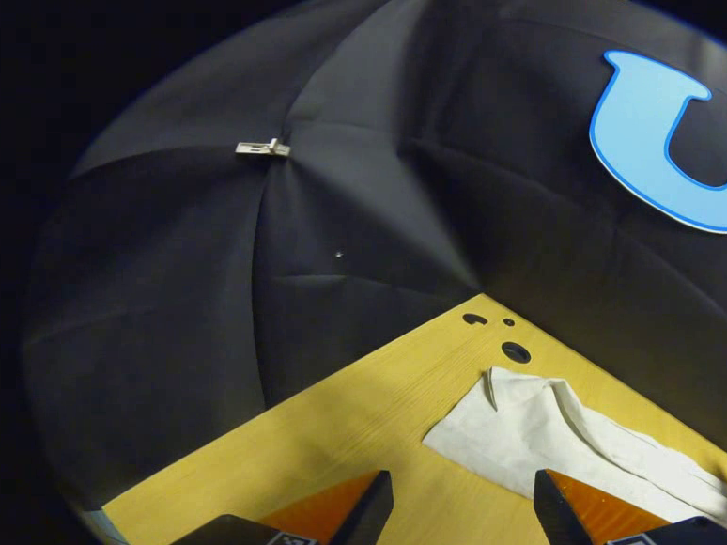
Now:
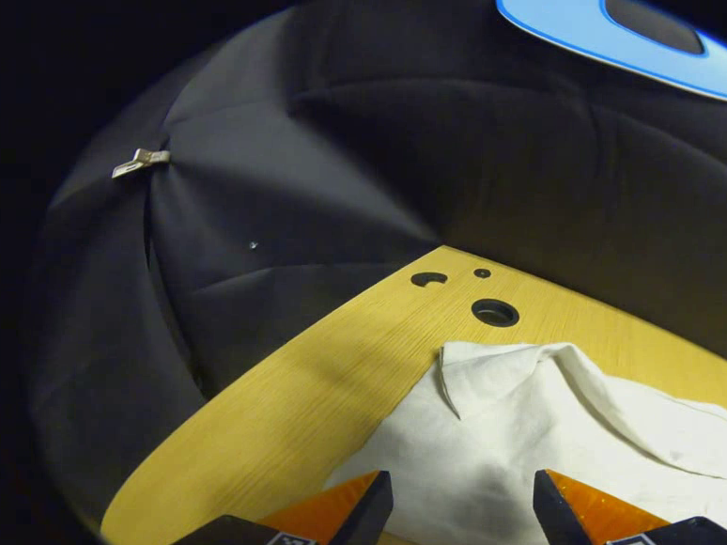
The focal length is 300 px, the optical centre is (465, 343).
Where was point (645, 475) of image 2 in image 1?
[594, 464]
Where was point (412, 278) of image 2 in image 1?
[464, 316]
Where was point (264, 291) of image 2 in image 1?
[334, 295]
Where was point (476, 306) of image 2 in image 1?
[504, 346]
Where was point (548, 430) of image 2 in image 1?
[544, 430]
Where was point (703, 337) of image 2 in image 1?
[652, 393]
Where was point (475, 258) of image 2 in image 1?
[504, 309]
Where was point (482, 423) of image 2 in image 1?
[509, 418]
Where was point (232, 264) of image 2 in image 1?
[316, 266]
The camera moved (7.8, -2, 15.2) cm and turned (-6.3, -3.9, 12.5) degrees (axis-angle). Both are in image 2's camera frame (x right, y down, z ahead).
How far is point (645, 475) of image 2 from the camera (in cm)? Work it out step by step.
In image 1: (594, 464)
Lens distortion: too large to triangulate
Depth: about 18.2 cm
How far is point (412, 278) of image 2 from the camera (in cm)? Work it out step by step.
In image 1: (464, 316)
Lens distortion: too large to triangulate
Depth: about 35.1 cm
